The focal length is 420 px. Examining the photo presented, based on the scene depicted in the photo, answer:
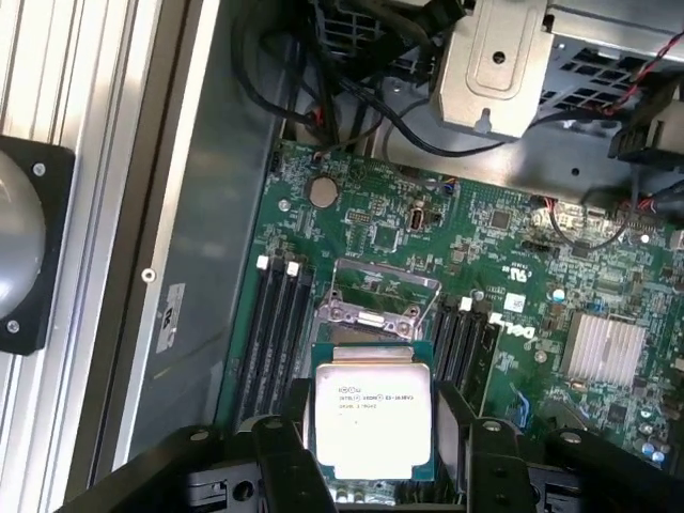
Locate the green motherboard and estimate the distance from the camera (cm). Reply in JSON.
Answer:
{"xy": [503, 246], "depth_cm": 28.8}

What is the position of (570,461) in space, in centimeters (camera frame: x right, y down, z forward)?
(5.2, 4.6, 9.5)

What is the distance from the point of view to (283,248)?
0.293 metres

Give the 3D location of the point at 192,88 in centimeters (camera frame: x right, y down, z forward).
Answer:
(-4.9, -5.7, 13.8)

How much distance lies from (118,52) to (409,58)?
8.72 inches

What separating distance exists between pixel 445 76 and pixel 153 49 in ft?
0.433

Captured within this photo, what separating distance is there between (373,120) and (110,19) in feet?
0.705

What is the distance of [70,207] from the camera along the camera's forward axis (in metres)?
0.321

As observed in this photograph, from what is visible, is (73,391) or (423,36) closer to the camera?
(423,36)

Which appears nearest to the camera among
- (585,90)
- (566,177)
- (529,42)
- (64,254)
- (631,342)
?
(529,42)

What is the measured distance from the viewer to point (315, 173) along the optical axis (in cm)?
29.0

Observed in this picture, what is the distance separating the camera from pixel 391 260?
29.1 cm

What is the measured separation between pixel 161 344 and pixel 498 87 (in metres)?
0.197

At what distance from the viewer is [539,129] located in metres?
0.297

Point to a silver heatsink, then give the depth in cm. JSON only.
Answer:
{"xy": [604, 346], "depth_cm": 27.8}

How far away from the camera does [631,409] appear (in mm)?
290

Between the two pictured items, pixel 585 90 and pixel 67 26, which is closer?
pixel 585 90

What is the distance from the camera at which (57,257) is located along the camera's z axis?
1.047 ft

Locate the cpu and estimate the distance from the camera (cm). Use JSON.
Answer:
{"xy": [372, 420], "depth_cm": 13.9}

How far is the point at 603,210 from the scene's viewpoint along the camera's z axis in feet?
0.937
